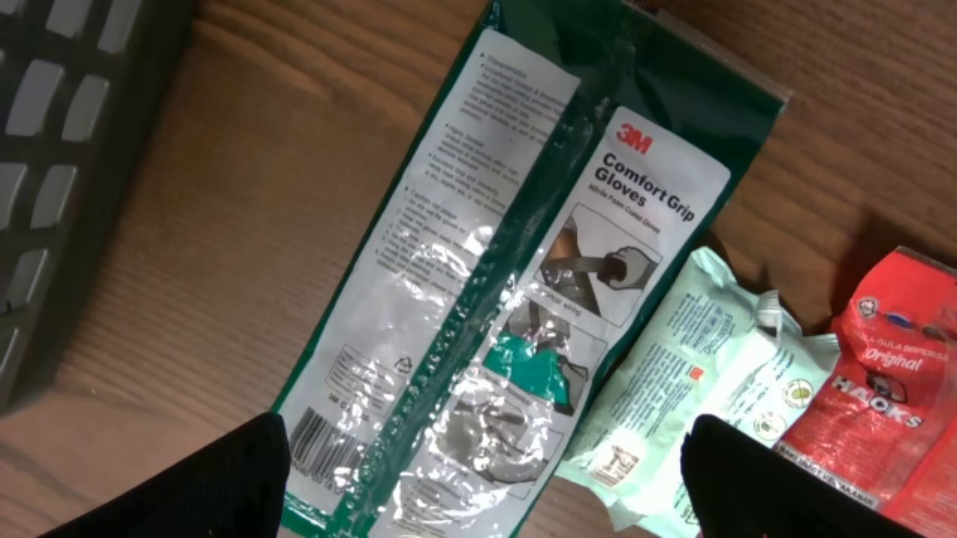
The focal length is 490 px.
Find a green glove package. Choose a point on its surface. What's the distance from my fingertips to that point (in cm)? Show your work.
Where the fingertips would meet: at (477, 441), depth ≈ 9.5 cm
Green glove package: at (595, 127), depth ≈ 21.1 cm
Forward = object depth − fingertip depth = 21.1 − 9.5 = 11.6 cm
Right of the fingertips ≈ 5.0 cm
Down from the fingertips ≈ -9.6 cm
Distance = √(forward² + right² + down²) = √(11.6² + 5.0² + (-9.6)²) = 15.9 cm
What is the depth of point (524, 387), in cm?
22.4
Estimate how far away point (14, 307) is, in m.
0.204
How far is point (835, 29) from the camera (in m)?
0.217
